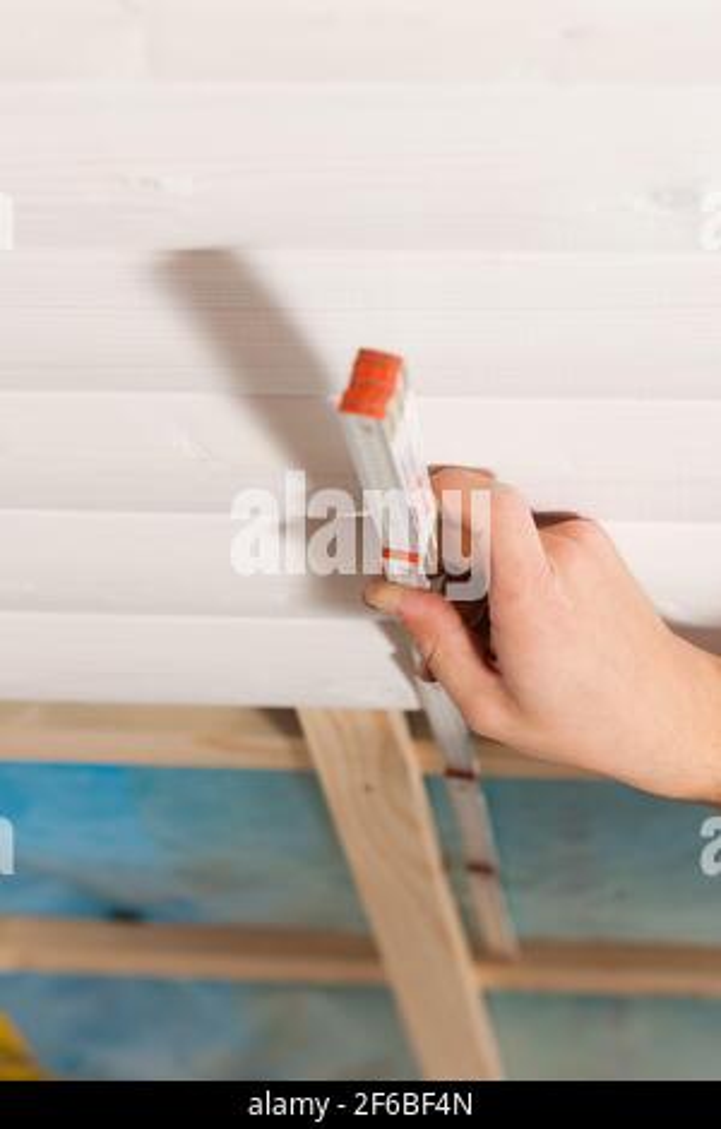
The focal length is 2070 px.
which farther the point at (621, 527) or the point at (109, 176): point at (621, 527)
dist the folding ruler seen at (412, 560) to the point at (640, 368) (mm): 169
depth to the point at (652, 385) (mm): 1177
